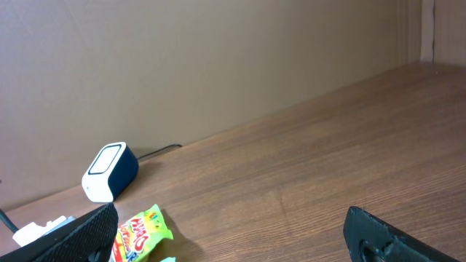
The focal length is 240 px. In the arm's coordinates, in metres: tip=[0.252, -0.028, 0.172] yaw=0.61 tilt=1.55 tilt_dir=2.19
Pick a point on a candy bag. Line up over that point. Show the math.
Candy bag: at (138, 233)
Going straight down, the gripper lands: below the picture
Gap right in the picture ≈ -0.200 m
Gap up in the picture ≈ 0.174 m
Picture right, in the arm's axes = (cos(yaw), sin(yaw)) = (cos(0.61), sin(0.61)) = (0.820, 0.573)
Picture up, in the arm's axes = (-sin(yaw), cos(yaw)) = (-0.573, 0.820)
Move = gap right · picture right + gap up · picture up = -0.200 · (0.820, 0.573) + 0.174 · (-0.573, 0.820) = (-0.264, 0.028) m
Target = tip + move = (0.252, -0.028) + (-0.264, 0.028) = (-0.012, 0.000) m
Distance to move = √((-0.264)² + 0.028²) = 0.265 m
Lined up to begin with (within 0.02 m)? 0.265 ≥ 0.02, so no
